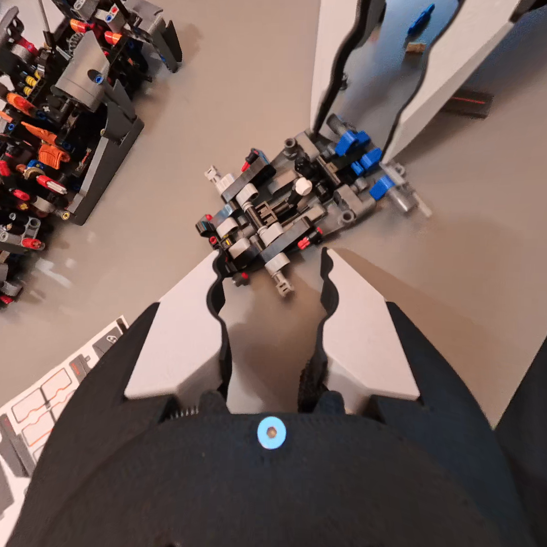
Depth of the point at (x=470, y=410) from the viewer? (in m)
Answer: 0.057 m.
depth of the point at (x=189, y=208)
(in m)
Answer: 0.177 m.
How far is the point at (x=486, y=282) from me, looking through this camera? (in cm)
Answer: 13.7 cm.
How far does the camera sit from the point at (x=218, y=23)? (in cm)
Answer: 20.2 cm.
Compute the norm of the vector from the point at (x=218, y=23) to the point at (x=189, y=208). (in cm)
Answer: 17.3 cm.
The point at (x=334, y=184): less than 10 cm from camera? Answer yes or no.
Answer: No.
